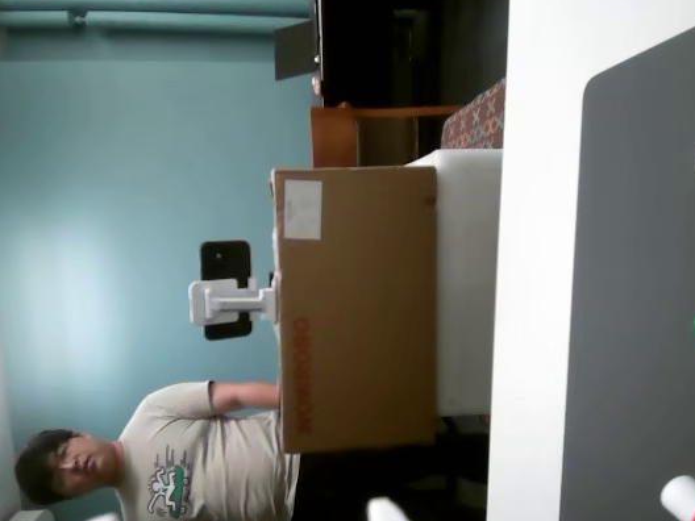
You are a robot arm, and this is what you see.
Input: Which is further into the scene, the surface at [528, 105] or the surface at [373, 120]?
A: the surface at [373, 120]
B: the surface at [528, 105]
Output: A
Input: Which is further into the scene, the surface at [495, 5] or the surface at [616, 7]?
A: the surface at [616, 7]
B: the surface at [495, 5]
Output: B
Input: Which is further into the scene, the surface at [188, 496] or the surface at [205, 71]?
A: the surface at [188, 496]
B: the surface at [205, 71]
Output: B
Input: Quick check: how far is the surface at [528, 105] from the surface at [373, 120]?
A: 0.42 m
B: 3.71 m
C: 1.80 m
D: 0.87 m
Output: C
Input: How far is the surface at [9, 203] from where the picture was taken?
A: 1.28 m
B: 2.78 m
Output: B
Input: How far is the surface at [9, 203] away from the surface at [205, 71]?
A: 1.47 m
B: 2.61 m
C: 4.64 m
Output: A
